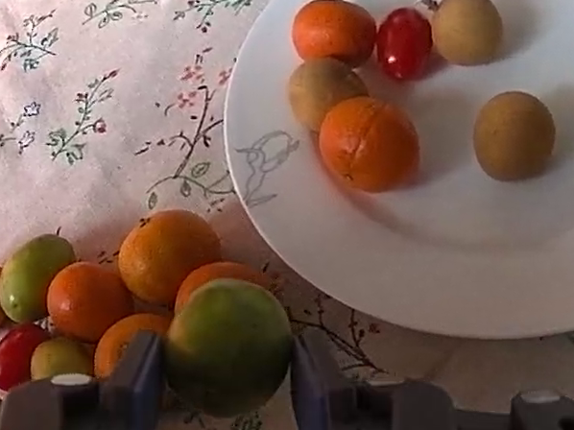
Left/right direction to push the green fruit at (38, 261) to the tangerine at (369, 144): right.
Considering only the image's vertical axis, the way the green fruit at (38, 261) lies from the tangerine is down.
